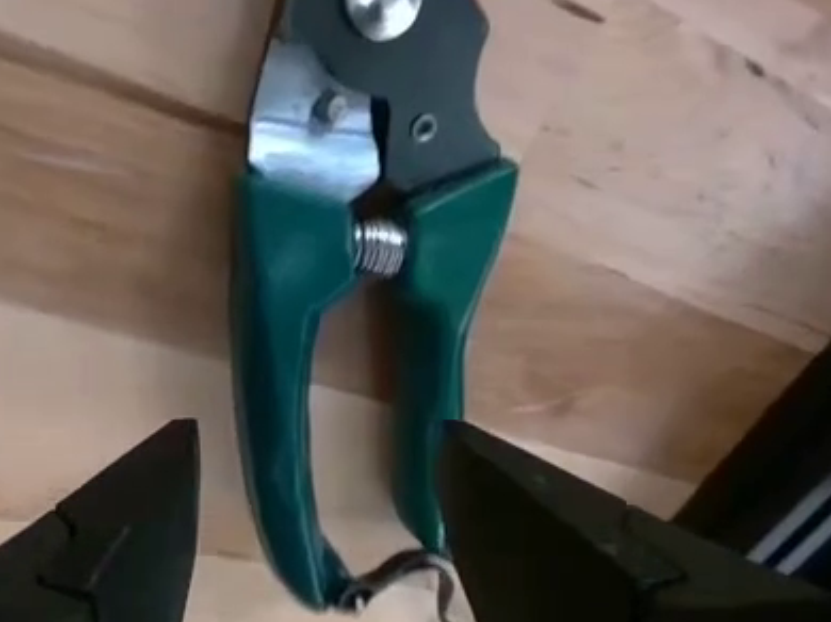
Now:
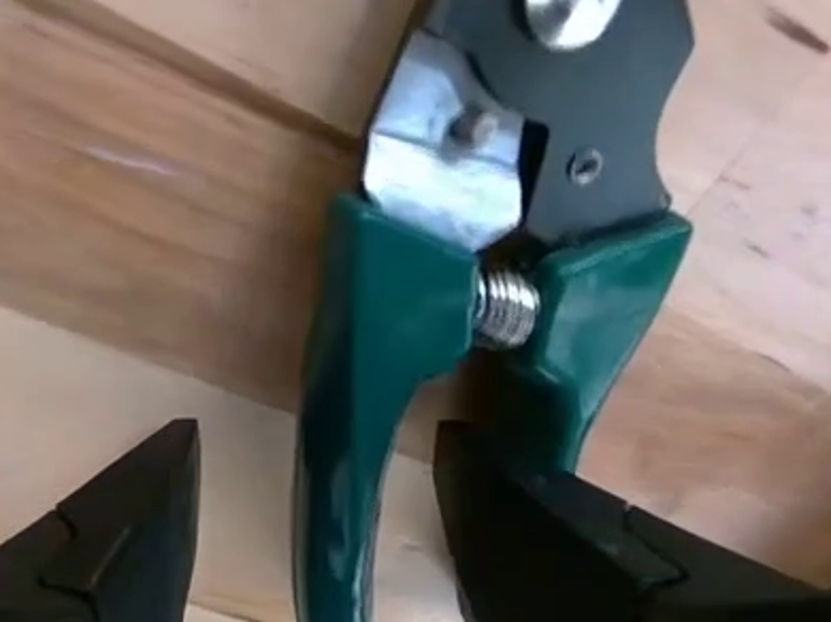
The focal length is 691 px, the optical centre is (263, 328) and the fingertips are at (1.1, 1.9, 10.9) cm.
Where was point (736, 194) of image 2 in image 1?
[557, 140]
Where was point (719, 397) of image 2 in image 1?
[579, 307]
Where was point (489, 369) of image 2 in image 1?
[375, 296]
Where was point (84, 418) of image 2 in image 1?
[60, 387]
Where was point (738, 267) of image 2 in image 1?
[571, 197]
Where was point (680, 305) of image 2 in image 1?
[529, 231]
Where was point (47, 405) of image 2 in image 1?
[27, 378]
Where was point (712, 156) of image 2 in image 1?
[532, 111]
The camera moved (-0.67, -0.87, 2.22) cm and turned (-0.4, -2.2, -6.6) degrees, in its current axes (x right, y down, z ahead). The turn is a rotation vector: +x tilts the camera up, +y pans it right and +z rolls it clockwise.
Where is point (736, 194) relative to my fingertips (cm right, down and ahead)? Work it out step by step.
Same point in image 1: (557, 140)
Lens distortion: small
Without the rotation = (557, 140) rotated by (0.4, 2.2, 6.6) degrees = (610, 169)
Parallax in x = 610 - 736 = -126 px
Pixels from centre = 610 - 263 = 347 px
Depth = (focal length * move right - pixels from centre * move ahead) / parallax = (691 * (-0.67) - 347 * 2.22) / (-126) = (-462.97 - 770.34) / (-126) = -1233.31 / (-126) = 9.8 cm
Right of the camera = (x - centre x) * depth / focal length = (736 - 263) * 9.8 / 691 = 6.7 cm
Down from the camera = (y - centre y) * depth / focal length = (194 - 328) * 9.8 / 691 = -1.9 cm
Offset = (right, down, depth) - fingertips = (6.7, -1.9, 9.8) - (1.1, 1.9, 10.9) = (5.6, -3.8, -1.1) cm
Between the fingers? no
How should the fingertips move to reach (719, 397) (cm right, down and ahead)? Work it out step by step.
Same point in image 1: (579, 307)
Lens distortion: small
Without the rotation = (579, 307) rotated by (0.4, 2.2, 6.6) degrees = (612, 340)
Parallax in x = 612 - 719 = -107 px
Pixels from centre = 612 - 263 = 349 px
Depth = (focal length * move right - pixels from centre * move ahead) / parallax = (691 * (-0.67) - 349 * 2.22) / (-107) = (-462.97 - 774.78) / (-107) = -1237.75 / (-107) = 11.6 cm
Right of the camera = (x - centre x) * depth / focal length = (719 - 263) * 11.6 / 691 = 7.7 cm
Down from the camera = (y - centre y) * depth / focal length = (397 - 328) * 11.6 / 691 = 1.2 cm
Offset = (right, down, depth) - fingertips = (7.7, 1.2, 11.6) - (1.1, 1.9, 10.9) = (6.6, -0.7, 0.7) cm
Between the fingers? no
